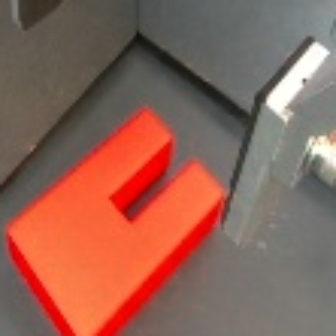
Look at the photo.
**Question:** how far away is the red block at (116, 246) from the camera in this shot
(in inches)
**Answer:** 9.3

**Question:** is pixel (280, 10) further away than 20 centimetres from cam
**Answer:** Yep

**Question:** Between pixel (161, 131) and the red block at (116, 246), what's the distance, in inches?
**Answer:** 2.6

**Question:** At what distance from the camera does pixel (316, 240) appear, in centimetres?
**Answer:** 28.7

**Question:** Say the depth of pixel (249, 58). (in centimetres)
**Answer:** 31.3

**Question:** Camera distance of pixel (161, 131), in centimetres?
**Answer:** 27.8

